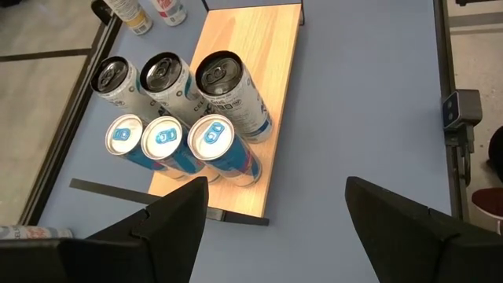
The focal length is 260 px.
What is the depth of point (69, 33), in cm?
218.6
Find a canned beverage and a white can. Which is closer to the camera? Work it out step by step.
Canned beverage: pixel (217, 146), depth ~ 25.2 cm
White can: pixel (135, 19), depth ~ 57.8 cm
Comparison: 25.2 < 57.8
Answer: canned beverage
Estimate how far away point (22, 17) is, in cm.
250.2
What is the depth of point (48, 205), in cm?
50.0
